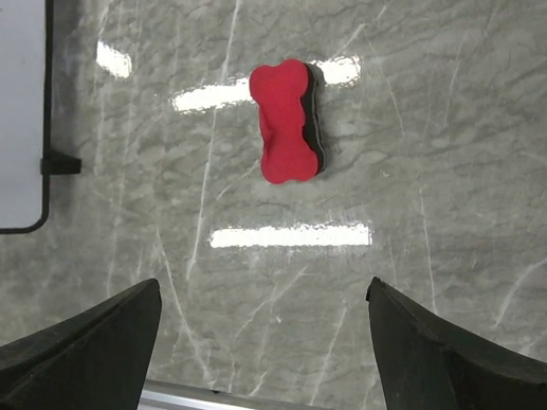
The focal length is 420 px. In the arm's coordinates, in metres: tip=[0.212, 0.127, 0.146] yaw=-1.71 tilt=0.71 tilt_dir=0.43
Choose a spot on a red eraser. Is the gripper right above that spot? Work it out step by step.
Red eraser: pixel (284, 87)
Where the gripper would land: (361, 210)
Offset right in the image ≈ -0.046 m
Offset up in the image ≈ 0.075 m
Image right, in the arm's axes = (cos(yaw), sin(yaw)) = (cos(-1.71), sin(-1.71)) = (-0.139, -0.990)
Image up, in the arm's axes = (-sin(yaw), cos(yaw)) = (0.990, -0.139)
Move = offset right × image right + offset up × image up = -0.046 × (-0.139, -0.990) + 0.075 × (0.990, -0.139) = (0.081, 0.035) m
New position = tip + move = (0.212, 0.127) + (0.081, 0.035) = (0.293, 0.162) m
Distance to move = √(0.081² + 0.035²) = 0.088 m
Lined up (within 0.02 m)? 0.088 ≥ 0.02, so no
